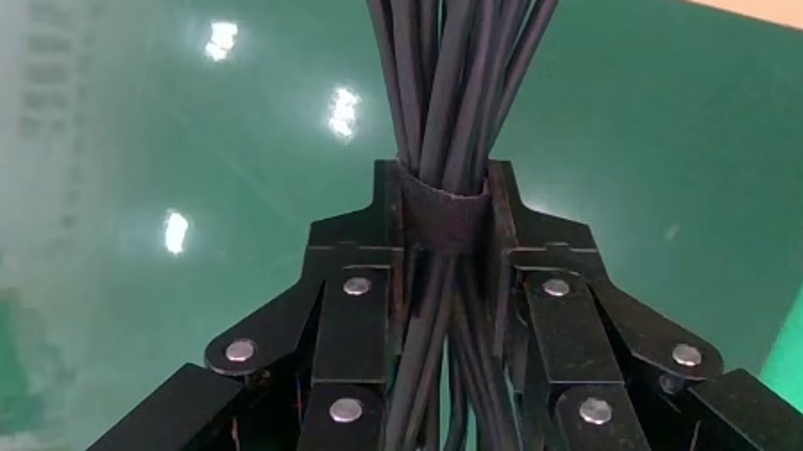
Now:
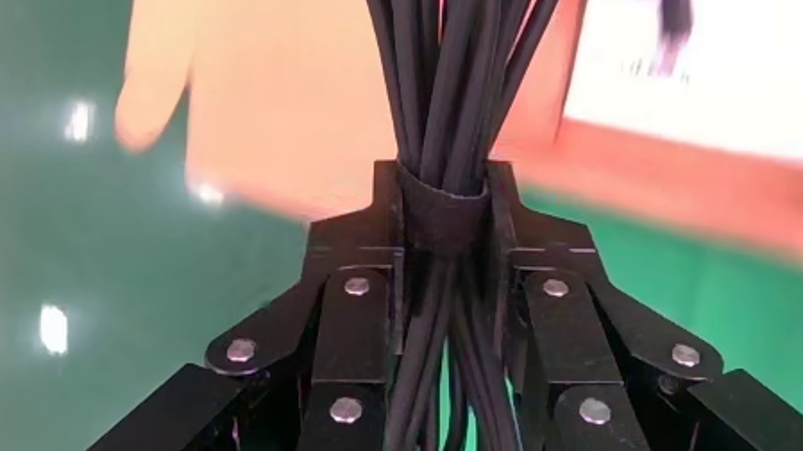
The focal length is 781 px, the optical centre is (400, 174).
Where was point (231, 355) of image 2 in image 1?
on the gripper
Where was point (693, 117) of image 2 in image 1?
out of view
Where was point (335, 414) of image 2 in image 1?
on the gripper
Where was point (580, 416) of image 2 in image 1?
on the gripper
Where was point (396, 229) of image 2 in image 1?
on the gripper
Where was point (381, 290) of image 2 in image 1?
on the gripper
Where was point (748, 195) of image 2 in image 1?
out of view
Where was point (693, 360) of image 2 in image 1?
on the gripper
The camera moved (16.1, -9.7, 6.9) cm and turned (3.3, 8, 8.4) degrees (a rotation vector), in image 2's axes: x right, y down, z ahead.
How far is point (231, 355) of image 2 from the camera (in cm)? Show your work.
In image 1: it moves with the camera, so can't triangulate
Estimated depth ≈ 10.7 cm
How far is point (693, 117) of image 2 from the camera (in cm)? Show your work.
In image 1: out of view, so can't triangulate
Estimated depth ≈ 28.2 cm
